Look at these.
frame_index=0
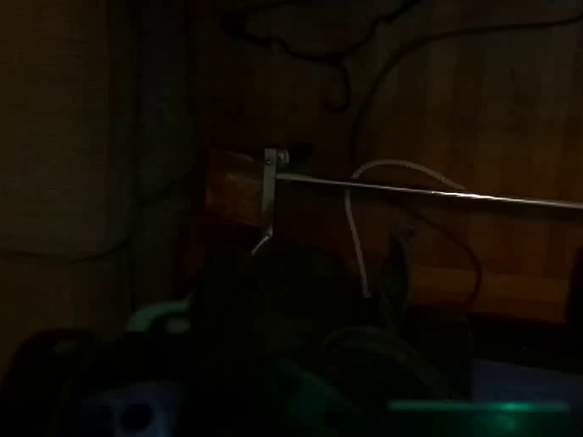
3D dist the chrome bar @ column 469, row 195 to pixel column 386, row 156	0.18 meters
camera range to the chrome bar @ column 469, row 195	1.24 meters
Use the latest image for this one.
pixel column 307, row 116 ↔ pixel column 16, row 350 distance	0.70 meters
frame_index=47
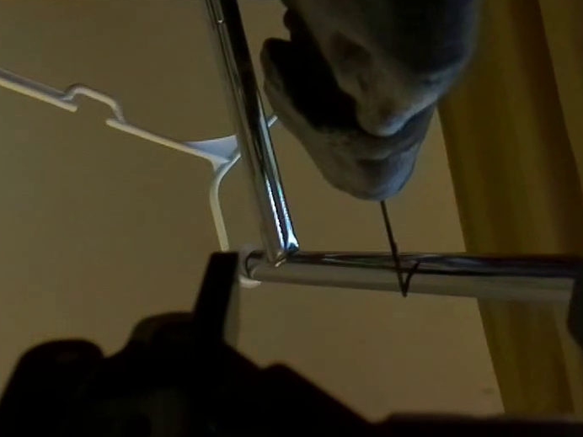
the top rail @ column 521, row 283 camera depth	0.31 meters
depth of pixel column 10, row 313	1.16 meters
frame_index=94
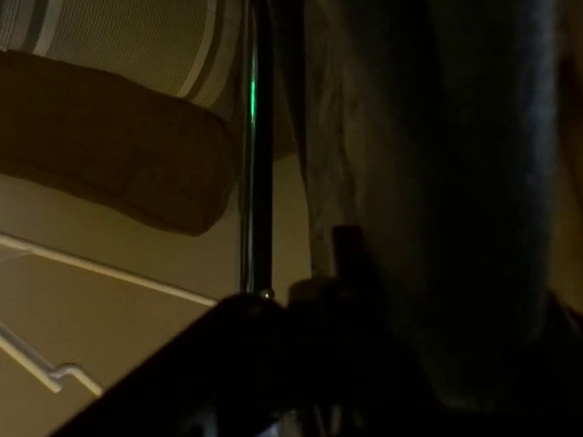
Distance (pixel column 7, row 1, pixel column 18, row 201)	0.46 meters
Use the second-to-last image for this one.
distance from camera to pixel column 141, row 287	1.25 meters
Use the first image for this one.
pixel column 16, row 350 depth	0.99 meters
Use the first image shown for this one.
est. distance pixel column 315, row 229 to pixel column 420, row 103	0.35 meters
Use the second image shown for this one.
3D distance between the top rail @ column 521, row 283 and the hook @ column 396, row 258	0.08 meters
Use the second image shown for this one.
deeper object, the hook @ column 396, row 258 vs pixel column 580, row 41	Pixel column 580, row 41
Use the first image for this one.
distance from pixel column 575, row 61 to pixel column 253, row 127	0.64 meters
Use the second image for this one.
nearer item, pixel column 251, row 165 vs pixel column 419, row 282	Pixel column 419, row 282
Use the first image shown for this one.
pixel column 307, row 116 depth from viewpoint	1.28 meters
